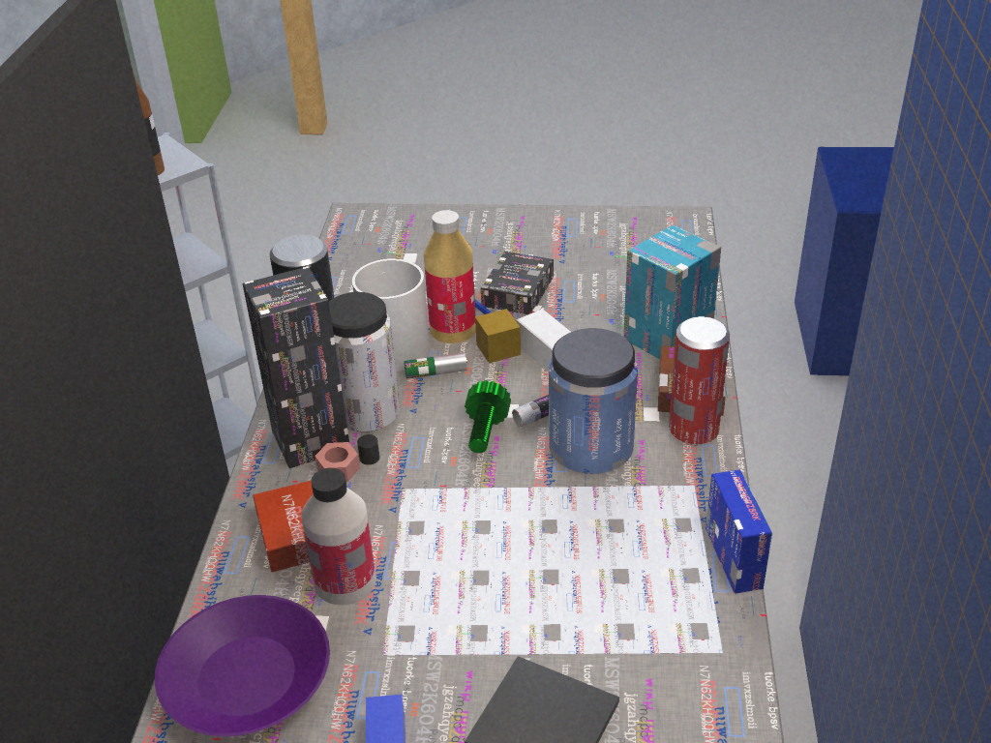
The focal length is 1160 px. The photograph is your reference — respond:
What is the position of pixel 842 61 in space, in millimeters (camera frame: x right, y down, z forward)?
(1235, -1104, 4133)

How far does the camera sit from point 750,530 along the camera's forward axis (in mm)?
1022

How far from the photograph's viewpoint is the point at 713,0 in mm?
4634

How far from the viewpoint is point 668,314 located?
1.29 m

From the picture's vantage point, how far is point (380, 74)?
4.18 metres

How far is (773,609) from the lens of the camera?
7.188ft

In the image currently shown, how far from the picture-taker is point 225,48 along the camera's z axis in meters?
4.09

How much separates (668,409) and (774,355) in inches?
63.65

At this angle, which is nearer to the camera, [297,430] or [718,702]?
[718,702]

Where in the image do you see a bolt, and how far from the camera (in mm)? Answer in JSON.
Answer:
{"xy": [486, 411], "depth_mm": 1227}

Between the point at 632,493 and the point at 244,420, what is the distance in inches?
64.75

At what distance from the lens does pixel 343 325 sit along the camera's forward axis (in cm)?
117.1

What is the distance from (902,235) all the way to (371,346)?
0.74m

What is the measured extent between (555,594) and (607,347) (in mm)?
249

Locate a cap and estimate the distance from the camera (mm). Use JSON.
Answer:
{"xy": [368, 449], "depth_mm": 1203}

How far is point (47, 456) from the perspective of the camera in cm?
134.4

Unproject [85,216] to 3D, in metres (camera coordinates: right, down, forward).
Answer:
(-0.505, -0.191, 1.430)

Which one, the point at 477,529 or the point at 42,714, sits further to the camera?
the point at 42,714

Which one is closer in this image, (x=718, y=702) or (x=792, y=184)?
(x=718, y=702)
